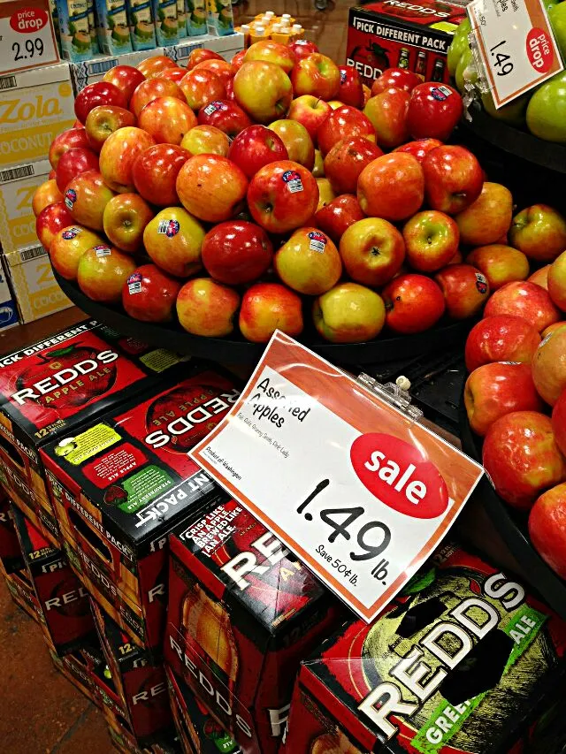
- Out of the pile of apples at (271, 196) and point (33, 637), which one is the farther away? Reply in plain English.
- Probably point (33, 637).
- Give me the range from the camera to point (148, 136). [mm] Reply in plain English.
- Estimated at 1090 millimetres.
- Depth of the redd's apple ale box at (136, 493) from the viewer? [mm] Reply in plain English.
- Maybe 951 millimetres.
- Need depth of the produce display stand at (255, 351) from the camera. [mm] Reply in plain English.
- The produce display stand at (255, 351) sits about 1033 millimetres away.
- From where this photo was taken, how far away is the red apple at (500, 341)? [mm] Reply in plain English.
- Maybe 915 millimetres.
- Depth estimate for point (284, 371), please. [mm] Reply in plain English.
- Maybe 993 millimetres.
